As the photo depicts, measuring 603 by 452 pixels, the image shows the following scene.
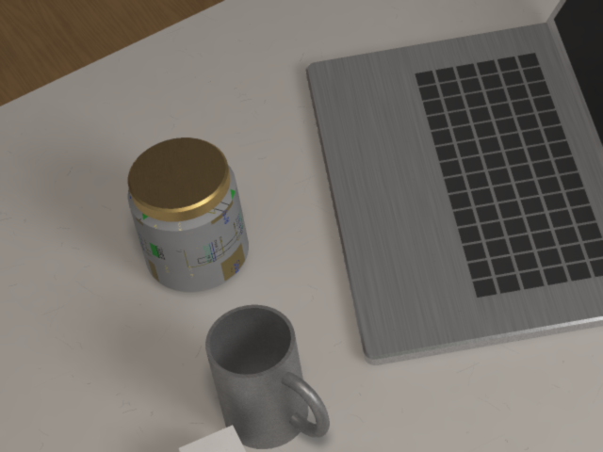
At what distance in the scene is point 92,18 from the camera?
2.39 meters

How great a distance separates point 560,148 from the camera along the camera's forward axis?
49.42 inches

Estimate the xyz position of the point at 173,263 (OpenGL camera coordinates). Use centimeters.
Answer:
(-10.2, -3.0, -117.8)

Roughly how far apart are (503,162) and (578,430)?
0.872ft

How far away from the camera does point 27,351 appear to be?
1189mm

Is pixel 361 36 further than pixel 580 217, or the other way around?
pixel 361 36

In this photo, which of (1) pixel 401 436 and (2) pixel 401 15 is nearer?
(1) pixel 401 436

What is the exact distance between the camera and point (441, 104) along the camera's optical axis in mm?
1305

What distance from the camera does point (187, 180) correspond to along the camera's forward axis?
115.3cm

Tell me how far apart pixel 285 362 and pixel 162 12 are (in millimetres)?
1425

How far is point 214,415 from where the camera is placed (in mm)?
1129

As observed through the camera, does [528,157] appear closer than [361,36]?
Yes

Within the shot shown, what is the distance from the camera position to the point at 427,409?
111.3 centimetres

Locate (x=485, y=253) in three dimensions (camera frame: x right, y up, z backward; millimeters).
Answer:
(149, -23, -1190)

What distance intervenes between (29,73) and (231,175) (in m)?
1.22

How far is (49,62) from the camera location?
232.8cm

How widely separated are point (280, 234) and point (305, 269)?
0.148 ft

